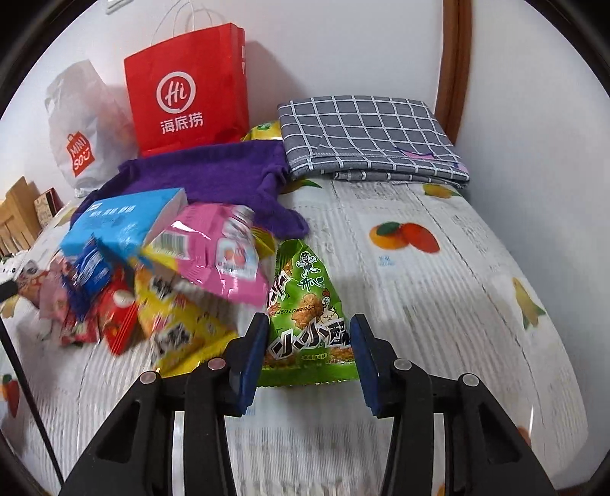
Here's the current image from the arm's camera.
> I want to know how far the surface at [360, 305] is from the camera. [centimetres] Roughly is fine.
Roughly 18 centimeters from the viewpoint.
> Guess how far the surface at [378, 243] is from the lens. [centimetres] Roughly is fine.
Roughly 23 centimeters from the viewpoint.
> I'd like the distance from the camera to the surface at [355, 450]. [centimetres] Roughly is fine.
Approximately 10 centimeters.
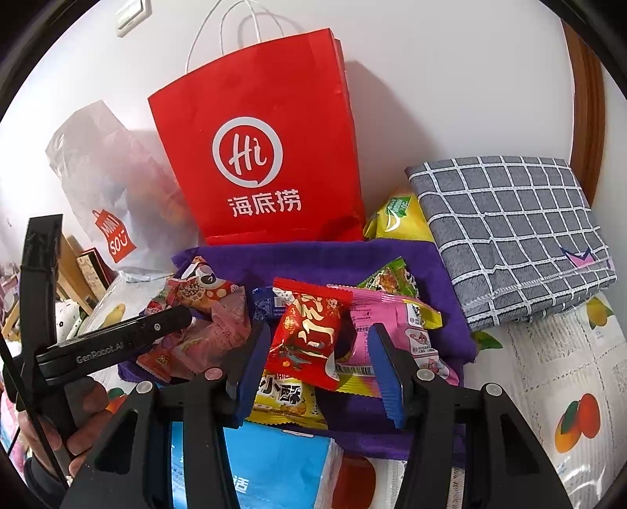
> I want to know how far the surface at [497, 166] is from the camera. [centimetres] Roughly is fine.
Roughly 25 centimeters from the viewpoint.
> Guess how far the surface at [434, 134] is from the lens. [centimetres] Roughly is fine.
Roughly 29 centimeters from the viewpoint.
> I'd like the distance from the camera to the surface at [365, 195]. [centimetres] Roughly is fine.
Approximately 37 centimeters.
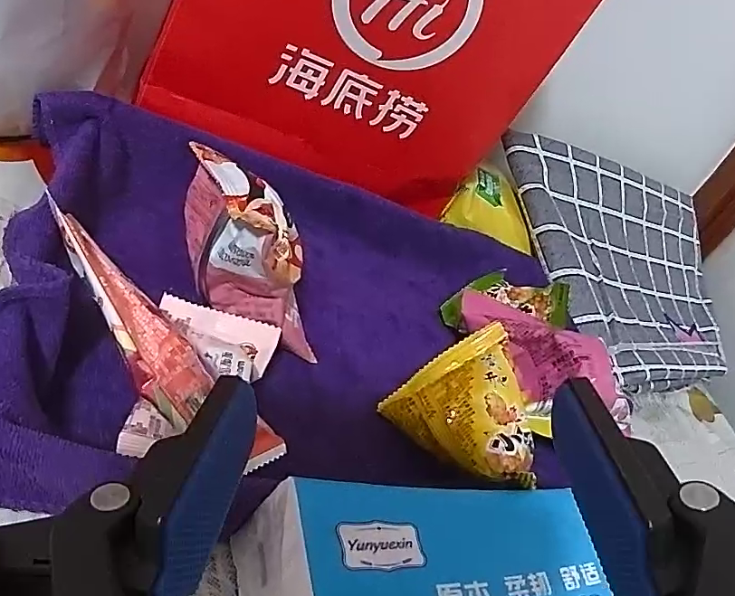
> I want to know how far the surface at [649, 164] is from the camera. [centimetres] Roughly is fine.
Roughly 58 centimeters from the viewpoint.
> Guess how far the surface at [9, 78] is from the lens. [centimetres] Roughly is fine.
Roughly 22 centimeters from the viewpoint.
> I'd like the distance from the camera to the surface at [646, 235]. [centimetres] Roughly is fine.
Approximately 54 centimeters.
